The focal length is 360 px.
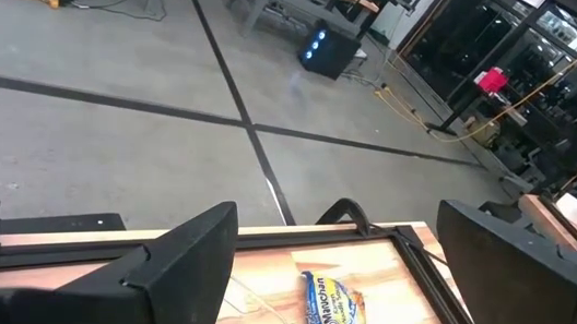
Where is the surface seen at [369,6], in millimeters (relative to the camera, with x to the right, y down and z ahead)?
(846, -1620, 3574)

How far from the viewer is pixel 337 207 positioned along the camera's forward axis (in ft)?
2.565

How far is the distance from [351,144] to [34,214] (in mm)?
2331

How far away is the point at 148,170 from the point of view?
5.757ft

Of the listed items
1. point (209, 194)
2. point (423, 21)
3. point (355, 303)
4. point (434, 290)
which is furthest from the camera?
point (423, 21)

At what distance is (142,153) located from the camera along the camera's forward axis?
182.0cm

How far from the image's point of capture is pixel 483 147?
184.67 inches

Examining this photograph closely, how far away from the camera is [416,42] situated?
5.531 meters

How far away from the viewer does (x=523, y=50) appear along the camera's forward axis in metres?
4.271

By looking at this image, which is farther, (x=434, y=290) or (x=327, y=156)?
(x=327, y=156)

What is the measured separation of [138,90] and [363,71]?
3.302 m

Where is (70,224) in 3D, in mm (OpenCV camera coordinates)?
(-498, 143, 840)

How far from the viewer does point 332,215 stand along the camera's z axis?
0.789m

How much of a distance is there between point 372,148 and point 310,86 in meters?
0.892

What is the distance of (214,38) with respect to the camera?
10.510 ft

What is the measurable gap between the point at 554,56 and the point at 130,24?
4585 mm

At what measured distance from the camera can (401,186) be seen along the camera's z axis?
3.024m

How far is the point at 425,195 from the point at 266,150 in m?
1.614

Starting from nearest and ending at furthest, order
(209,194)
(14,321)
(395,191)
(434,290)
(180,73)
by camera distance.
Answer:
(14,321) → (434,290) → (209,194) → (180,73) → (395,191)

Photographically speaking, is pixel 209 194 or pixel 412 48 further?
pixel 412 48

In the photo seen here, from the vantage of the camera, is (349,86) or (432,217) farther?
(349,86)

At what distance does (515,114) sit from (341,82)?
83.30 inches

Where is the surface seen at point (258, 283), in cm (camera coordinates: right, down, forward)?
(-4.5, 18.6, 55.0)
